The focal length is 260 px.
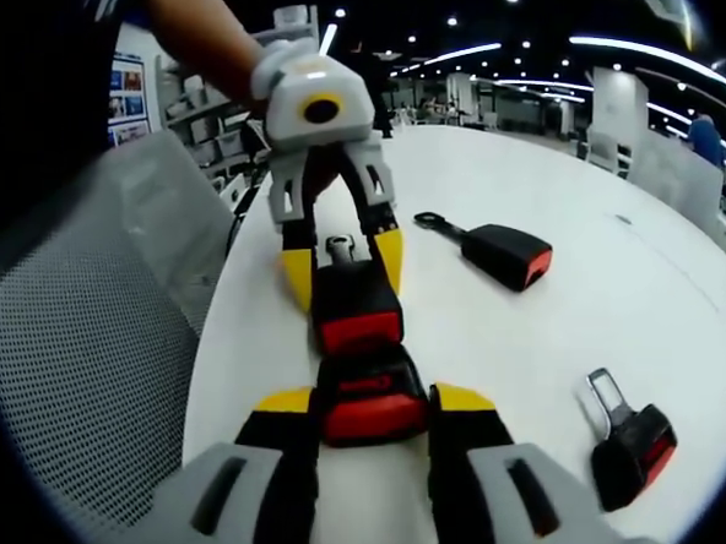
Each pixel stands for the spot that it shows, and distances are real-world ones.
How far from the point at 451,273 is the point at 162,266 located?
29.2 cm

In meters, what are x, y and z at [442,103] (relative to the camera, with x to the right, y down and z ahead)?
(1.715, -3.708, 4.629)

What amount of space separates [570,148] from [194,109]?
237.10 inches

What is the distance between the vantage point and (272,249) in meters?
0.270

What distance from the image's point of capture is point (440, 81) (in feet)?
15.238

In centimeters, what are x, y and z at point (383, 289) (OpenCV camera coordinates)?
(1.2, 1.1, 15.6)

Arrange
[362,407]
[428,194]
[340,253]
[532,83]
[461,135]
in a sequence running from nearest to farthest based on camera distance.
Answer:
1. [362,407]
2. [340,253]
3. [428,194]
4. [461,135]
5. [532,83]

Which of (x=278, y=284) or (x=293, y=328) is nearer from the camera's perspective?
(x=293, y=328)

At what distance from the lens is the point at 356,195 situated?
0.196 m

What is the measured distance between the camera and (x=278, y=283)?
0.219m

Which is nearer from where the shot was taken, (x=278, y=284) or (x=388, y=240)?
(x=388, y=240)

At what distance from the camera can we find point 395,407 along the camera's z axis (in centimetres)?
9.8

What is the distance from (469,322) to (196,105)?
254.7 centimetres

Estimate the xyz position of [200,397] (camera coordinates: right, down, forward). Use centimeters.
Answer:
(-10.4, 7.9, 12.7)

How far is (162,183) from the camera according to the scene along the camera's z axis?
237 mm

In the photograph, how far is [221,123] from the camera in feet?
8.761

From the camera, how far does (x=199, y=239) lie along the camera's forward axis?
284 millimetres

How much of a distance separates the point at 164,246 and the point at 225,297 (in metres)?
0.115

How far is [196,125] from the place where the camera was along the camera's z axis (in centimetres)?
198.9

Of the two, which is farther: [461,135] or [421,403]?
[461,135]

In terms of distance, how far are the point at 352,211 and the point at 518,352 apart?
261 millimetres

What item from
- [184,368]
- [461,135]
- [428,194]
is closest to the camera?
[184,368]

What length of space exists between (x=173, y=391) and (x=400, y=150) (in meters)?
0.766
